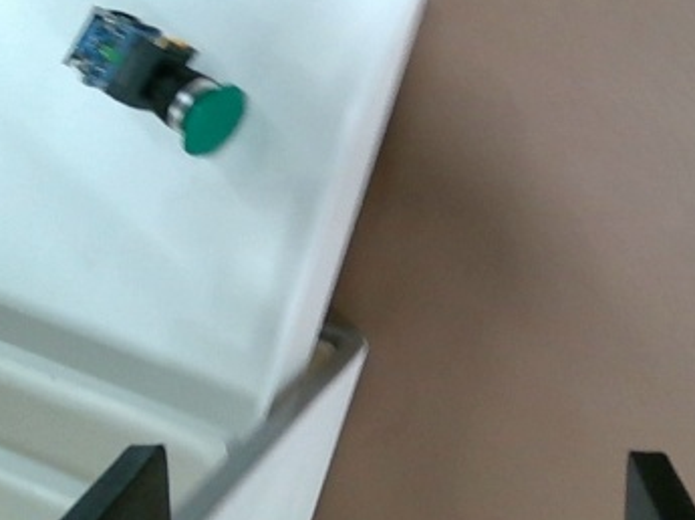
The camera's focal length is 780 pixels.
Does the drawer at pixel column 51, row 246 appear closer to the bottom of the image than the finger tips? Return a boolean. false
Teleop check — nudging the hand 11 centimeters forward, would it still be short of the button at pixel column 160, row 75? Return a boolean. true
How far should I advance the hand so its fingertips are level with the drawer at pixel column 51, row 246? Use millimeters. 242 millimeters
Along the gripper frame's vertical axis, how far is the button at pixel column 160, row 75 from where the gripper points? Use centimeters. up: 8.8 centimeters
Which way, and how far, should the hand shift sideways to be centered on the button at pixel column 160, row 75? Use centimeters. left: 12.4 centimeters
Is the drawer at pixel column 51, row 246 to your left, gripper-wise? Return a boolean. true
